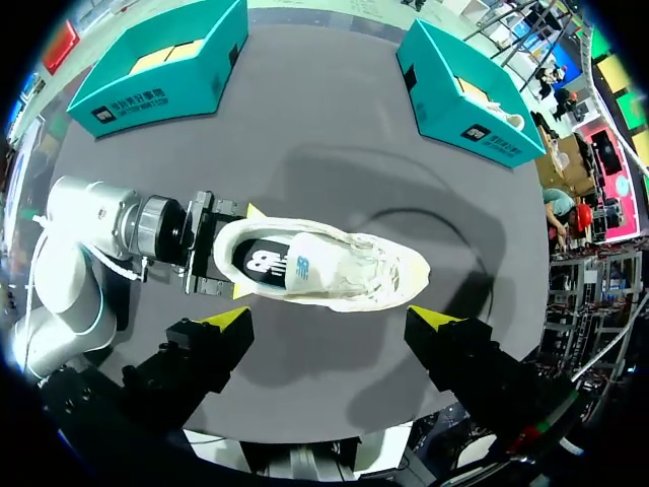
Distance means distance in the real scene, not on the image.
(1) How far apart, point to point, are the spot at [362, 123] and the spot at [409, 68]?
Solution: roughly 8.8 in
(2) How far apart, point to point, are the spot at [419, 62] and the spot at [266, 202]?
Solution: roughly 17.1 in
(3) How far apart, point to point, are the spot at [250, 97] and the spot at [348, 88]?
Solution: roughly 7.6 in
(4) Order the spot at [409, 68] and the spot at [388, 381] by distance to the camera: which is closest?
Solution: The spot at [388, 381] is closer to the camera.
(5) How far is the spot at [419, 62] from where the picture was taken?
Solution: Roughly 12.8 in from the viewpoint.
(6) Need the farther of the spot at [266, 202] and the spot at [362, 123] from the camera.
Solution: It's the spot at [362, 123].
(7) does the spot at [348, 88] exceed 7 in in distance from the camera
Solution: yes
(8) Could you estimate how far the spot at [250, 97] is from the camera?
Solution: I'd say 12.7 in.
